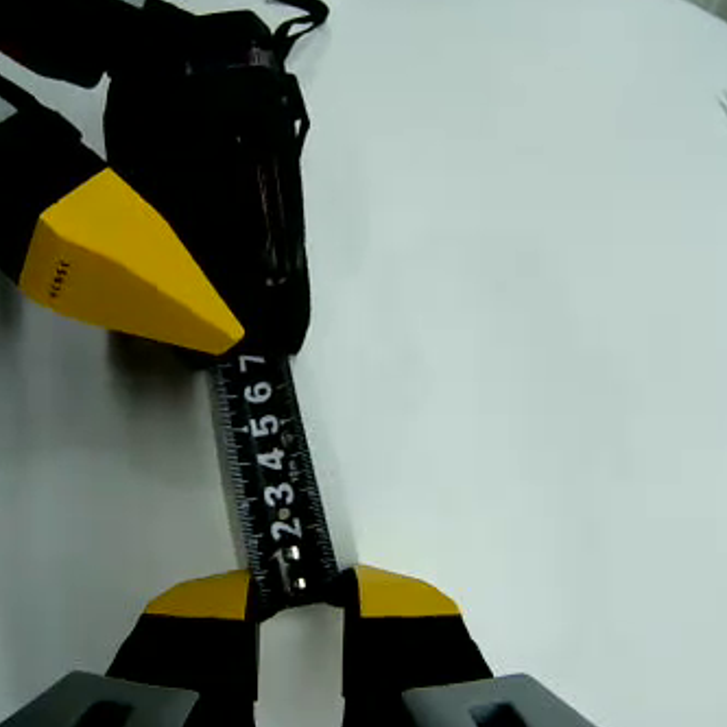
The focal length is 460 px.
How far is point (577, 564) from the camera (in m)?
0.122
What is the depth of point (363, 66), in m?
0.202
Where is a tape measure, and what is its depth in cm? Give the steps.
Pixel: (265, 455)
Endpoints: (229, 491), (314, 470)
Apparent size = √((314 − 229)² + (491 − 470)²) = 88 px
Real size ≈ 2.3 cm
Distance from the camera = focal length × real size ÷ apparent size = 460 × 2.3 ÷ 88 = 12.0 cm
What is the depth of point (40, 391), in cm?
14.7
